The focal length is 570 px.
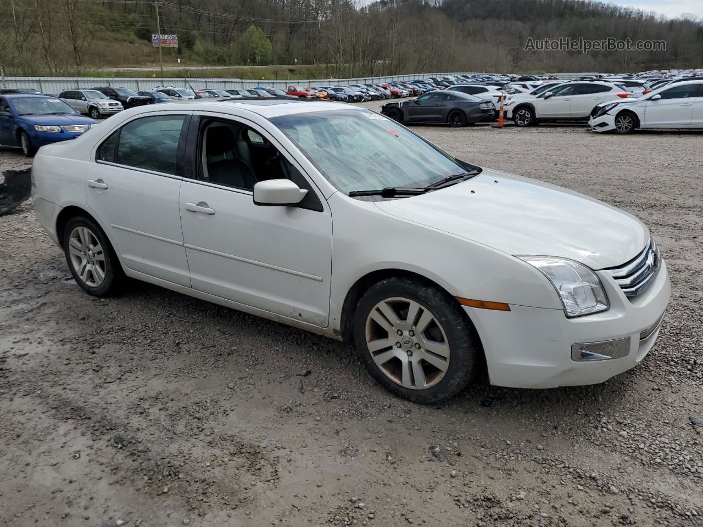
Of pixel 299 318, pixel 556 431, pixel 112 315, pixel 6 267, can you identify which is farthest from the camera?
pixel 6 267

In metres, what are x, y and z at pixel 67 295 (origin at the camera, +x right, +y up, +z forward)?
(-2.45, -0.27, 4.88)

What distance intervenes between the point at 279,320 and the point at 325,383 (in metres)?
0.51

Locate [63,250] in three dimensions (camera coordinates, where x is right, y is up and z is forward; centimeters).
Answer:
(-249, 12, 491)

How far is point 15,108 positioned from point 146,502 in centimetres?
1439

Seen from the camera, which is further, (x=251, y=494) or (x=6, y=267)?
(x=6, y=267)

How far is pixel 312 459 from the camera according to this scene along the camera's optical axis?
276cm

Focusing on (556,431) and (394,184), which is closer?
(556,431)

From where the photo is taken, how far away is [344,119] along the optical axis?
4.05m

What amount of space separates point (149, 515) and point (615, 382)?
2.62 metres

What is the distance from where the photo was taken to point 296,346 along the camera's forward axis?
3.93 meters

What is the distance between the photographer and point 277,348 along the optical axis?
3.89 metres

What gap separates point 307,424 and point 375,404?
412 millimetres

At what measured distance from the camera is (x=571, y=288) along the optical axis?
274 centimetres

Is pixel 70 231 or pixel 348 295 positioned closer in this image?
pixel 348 295

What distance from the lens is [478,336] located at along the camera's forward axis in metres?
2.93

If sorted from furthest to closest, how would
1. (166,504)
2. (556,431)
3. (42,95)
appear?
(42,95) > (556,431) > (166,504)

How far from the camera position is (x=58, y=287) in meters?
5.07

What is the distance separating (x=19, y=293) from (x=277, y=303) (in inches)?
109

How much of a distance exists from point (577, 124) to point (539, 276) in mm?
20564

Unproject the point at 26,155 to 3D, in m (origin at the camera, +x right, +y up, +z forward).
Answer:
(-7.71, 2.58, 13.45)

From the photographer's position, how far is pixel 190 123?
3959mm

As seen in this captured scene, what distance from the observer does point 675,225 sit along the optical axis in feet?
22.4
